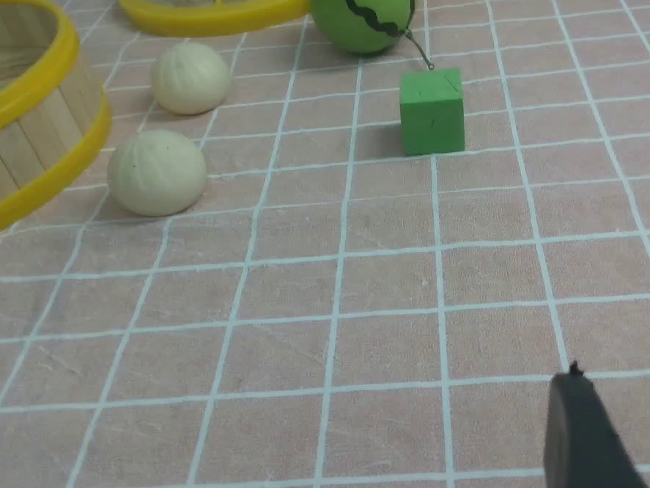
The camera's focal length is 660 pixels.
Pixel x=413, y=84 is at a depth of 15 in.
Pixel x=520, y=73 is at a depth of 17 in.
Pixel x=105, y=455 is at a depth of 11 in.
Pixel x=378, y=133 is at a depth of 16 in.
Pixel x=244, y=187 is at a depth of 15 in.
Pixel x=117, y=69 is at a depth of 21 in.
